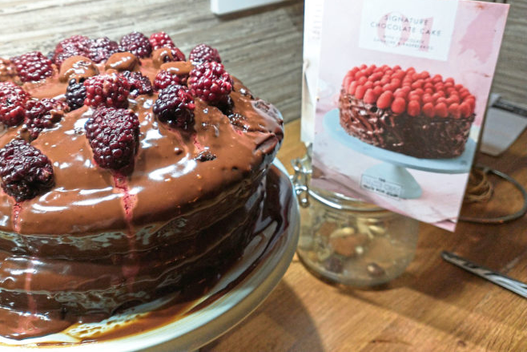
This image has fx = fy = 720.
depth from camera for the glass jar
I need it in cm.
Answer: 70.7 centimetres or so.
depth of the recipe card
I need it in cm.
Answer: It's about 57.9 centimetres away.
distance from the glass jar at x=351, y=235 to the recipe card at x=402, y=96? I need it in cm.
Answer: About 18.4 centimetres apart.
